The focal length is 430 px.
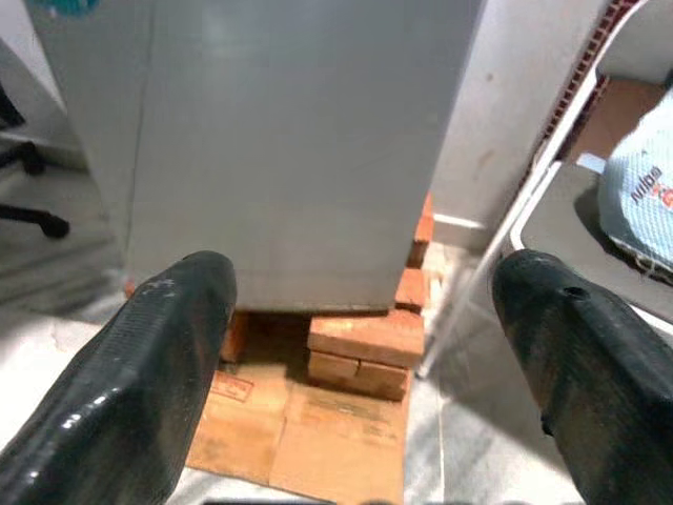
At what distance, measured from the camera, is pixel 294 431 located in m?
0.816

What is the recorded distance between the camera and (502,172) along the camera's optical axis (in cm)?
102.7

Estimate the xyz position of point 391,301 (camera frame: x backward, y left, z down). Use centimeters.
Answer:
(-77.3, -9.4, 9.0)

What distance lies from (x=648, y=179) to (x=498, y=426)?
53.4 centimetres

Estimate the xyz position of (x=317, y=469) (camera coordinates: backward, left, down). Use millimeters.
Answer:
(-776, 41, 397)

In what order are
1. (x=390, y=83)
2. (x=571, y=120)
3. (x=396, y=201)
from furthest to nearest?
1. (x=571, y=120)
2. (x=396, y=201)
3. (x=390, y=83)

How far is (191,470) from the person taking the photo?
0.756 meters

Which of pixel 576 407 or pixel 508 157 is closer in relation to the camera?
pixel 576 407

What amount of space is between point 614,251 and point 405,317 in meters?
0.357

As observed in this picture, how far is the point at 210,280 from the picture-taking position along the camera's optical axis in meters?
0.084

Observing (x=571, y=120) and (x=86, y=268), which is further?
(x=86, y=268)

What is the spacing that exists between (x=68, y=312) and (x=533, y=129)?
3.612ft

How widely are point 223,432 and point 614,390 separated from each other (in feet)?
2.780

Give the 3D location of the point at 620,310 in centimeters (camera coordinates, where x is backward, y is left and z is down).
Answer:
(-6.9, -4.5, 1.0)

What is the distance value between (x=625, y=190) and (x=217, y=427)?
0.801m

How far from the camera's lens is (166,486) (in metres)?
0.069

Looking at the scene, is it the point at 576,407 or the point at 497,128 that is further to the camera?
the point at 497,128

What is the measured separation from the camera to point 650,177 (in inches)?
24.59

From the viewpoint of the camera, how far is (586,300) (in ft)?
0.235

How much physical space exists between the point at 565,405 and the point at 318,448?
2.648ft

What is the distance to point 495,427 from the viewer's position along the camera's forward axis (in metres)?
0.860

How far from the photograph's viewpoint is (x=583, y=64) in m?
0.836

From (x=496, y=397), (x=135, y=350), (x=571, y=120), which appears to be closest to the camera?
(x=135, y=350)
